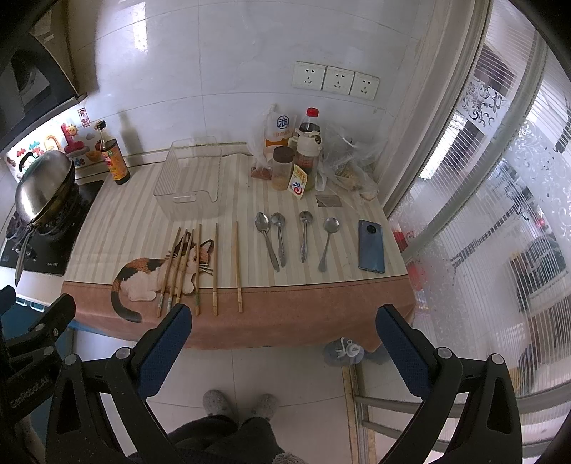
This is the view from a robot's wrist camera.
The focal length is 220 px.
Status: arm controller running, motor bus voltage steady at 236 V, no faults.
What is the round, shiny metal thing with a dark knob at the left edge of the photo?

It is a lidded cooking pan.

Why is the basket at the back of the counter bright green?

The basket isn't green; it is white.

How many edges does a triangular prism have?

Nine edges.

Distance of pixel (225, 265) from the lens in inches? Tell me briefly.

Looks like 18.8in.

Can you tell how far pixel (424, 348) is from the camera in inches? Tell me briefly.

Its depth is about 2.6in.

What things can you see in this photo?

Chopsticks, spoons, a basket, bottles, jars, a lidded pan, a stove, wall sockets, plastic bags, a counter and black gripper jaws.

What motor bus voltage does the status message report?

The motor bus voltage is reported as 236 V.

Give the 3D distance separating the spot located at (371, 246) and pixel (98, 287). Measure in inches. Tell me briefly.

About 28.0in apart.

Is the spot located at (371, 246) less than 30in from the camera?

yep

